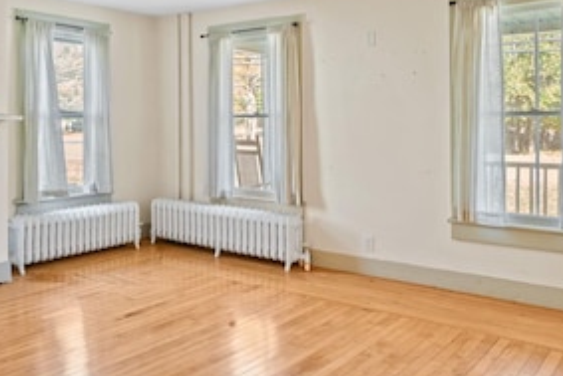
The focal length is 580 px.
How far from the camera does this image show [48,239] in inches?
212

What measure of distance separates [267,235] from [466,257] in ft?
5.81

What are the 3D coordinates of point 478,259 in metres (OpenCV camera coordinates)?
(1.55, 0.55, 5.13)

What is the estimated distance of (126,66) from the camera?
21.1 feet

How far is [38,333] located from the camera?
3.81m

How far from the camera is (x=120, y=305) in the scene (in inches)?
176

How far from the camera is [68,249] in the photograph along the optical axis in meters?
5.60

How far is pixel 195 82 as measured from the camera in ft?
21.5

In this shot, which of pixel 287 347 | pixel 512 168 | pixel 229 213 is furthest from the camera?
pixel 229 213

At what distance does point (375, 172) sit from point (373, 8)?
1.49 metres

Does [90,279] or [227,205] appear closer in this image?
[90,279]

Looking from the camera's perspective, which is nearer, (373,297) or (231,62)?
(373,297)

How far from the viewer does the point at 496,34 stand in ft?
15.8

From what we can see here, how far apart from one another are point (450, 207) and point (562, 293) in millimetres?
981

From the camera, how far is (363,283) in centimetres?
537

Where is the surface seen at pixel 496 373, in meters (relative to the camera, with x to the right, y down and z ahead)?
(1.16, 1.01, 3.61)

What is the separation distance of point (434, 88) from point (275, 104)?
157cm

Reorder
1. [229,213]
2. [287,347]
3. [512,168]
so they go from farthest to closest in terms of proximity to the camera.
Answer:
[229,213] > [512,168] > [287,347]

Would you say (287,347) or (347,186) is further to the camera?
(347,186)

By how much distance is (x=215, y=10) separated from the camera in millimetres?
6284

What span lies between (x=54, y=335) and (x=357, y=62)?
138 inches

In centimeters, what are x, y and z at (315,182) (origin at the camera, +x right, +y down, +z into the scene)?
(30, -8, 586)

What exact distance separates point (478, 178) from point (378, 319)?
1463mm
